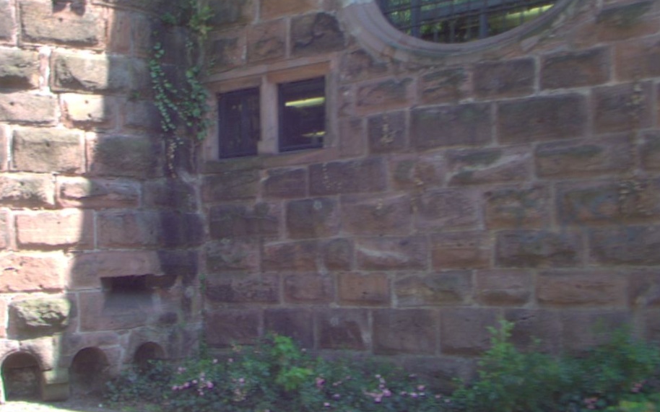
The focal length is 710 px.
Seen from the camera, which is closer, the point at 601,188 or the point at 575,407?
the point at 575,407

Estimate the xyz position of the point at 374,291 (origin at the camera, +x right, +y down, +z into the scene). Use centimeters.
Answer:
(46, 88, 759)

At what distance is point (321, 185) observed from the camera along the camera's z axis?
7923 millimetres

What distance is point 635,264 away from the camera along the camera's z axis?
6566 mm

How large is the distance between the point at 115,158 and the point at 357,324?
3.18 meters

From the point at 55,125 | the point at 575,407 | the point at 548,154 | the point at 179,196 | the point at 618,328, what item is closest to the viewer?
the point at 575,407

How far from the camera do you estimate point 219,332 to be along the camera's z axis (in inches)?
330

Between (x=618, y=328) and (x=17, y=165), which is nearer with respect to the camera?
(x=618, y=328)

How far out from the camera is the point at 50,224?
7.35 metres

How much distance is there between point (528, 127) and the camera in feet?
23.1

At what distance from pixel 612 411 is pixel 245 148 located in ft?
16.3

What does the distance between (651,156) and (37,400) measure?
21.2 ft

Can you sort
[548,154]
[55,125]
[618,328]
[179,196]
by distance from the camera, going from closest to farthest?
[618,328] < [548,154] < [55,125] < [179,196]

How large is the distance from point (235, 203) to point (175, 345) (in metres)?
1.78

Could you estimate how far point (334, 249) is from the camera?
7.77m

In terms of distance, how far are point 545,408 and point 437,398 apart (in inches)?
49.6

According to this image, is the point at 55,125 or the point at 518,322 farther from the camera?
the point at 55,125

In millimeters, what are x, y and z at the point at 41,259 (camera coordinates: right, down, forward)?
(-3061, 531, 7265)

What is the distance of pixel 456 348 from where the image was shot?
7138mm

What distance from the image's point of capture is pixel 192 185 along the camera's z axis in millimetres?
8539

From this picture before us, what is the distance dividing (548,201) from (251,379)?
10.6 feet

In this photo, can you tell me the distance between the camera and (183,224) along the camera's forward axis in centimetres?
834

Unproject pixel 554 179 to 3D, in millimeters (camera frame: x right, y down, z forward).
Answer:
(2077, -220, 6947)
